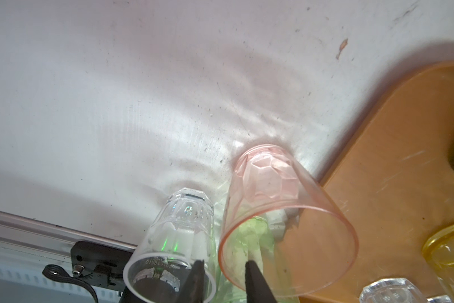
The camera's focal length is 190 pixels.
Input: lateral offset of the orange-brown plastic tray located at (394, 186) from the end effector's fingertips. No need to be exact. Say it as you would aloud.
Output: Right fifteen centimetres.
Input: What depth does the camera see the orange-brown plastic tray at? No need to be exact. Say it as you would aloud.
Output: Seventeen centimetres.
